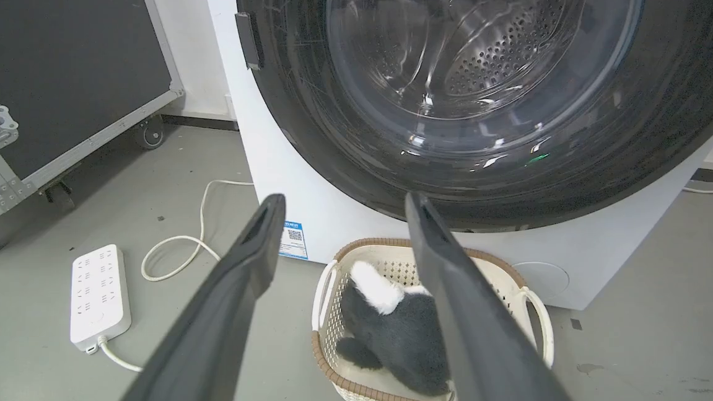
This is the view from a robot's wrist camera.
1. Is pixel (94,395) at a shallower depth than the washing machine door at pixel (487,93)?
no
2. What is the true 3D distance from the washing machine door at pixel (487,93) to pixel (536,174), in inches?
Around 4.7 inches, point to point.
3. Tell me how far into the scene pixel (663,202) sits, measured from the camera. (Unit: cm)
37.3 centimetres.
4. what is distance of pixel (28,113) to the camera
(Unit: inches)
Its depth is about 25.3 inches.
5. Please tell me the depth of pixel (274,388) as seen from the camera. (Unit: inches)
The camera is 19.4 inches from pixel (274,388).
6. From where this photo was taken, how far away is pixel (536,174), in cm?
It's about 35.3 centimetres away.
